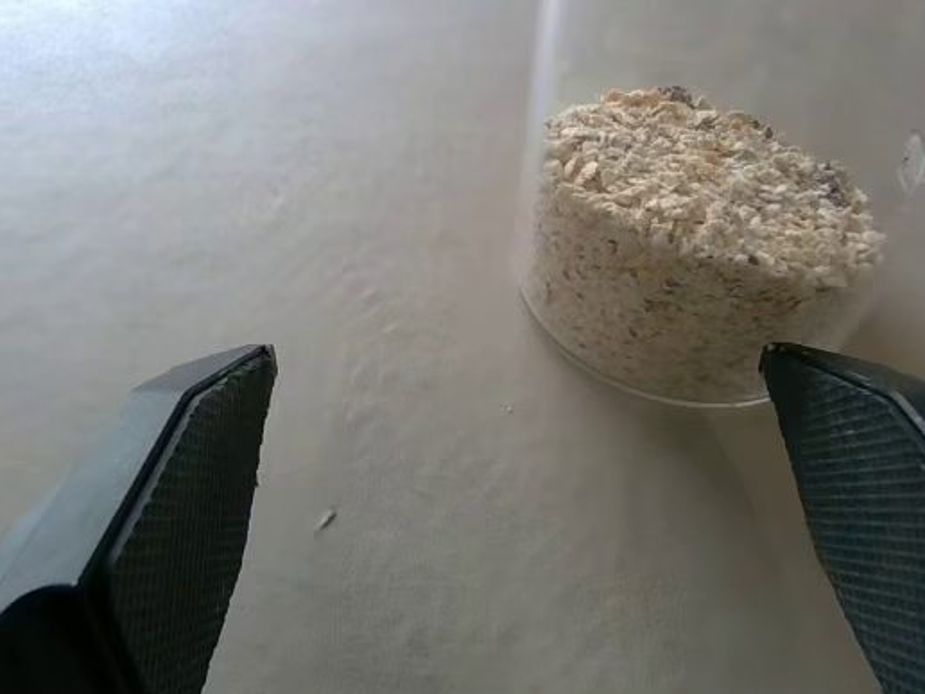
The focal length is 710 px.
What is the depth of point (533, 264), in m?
0.131
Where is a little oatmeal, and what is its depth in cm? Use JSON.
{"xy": [691, 235], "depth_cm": 10.6}
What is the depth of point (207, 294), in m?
0.137
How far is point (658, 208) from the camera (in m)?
0.109
